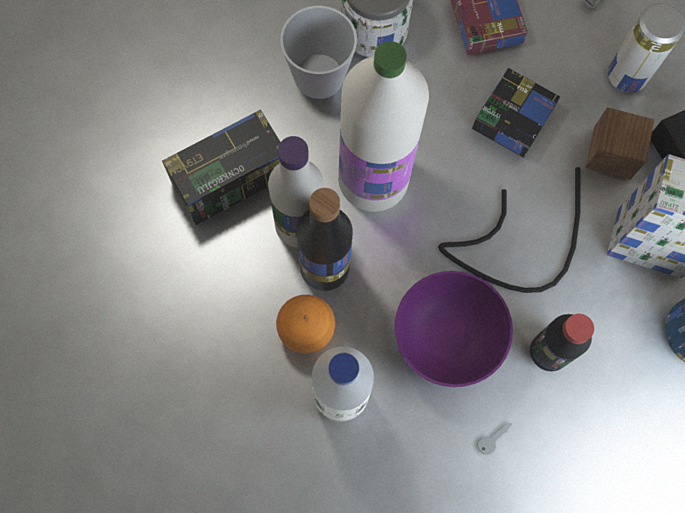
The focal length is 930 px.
Query: What's the spatial distance between the cup at <318, 49> and the bottle at <342, 383>? Give it in cm. Roughly is fine. Say it as you would aloud.
Result: Forty-nine centimetres.
Query: How far off is the bottle at <342, 383> from whoever took this picture? Give it in cm. Roughly is fine. Say it as you would aloud.
Result: Ninety centimetres.
Query: What's the 3D distance the spot at pixel <601, 14> to the box at <515, 112>? Give it in cm. Roughly is fine. Say it as you would aloud.
Result: Twenty-one centimetres.
Query: From where this photo was taken, how far away is the spot at pixel <475, 501>? Give it in cm. Roughly is fine. Say it as you would aloud.
Result: One hundred five centimetres.
Query: Looking at this photo, what's the depth of the cup at <318, 49>? Give it in cm. Roughly is fine. Say it as you would aloud.
Result: One hundred nineteen centimetres.
Query: Looking at this photo, what's the depth of the box at <515, 112>? Give it in cm. Roughly is fine. Say it as you would aloud.
Result: One hundred fifteen centimetres.
Query: Distance of the spot at pixel <682, 340> from the lens? Give it in cm. Roughly is fine. Say it as you would aloud.
Result: One hundred six centimetres.
Query: How far away does the spot at pixel <601, 14> sit from the point where this was shot? Give it in cm. Roughly is fine. Say it as you would aloud.
Result: One hundred twenty-three centimetres.
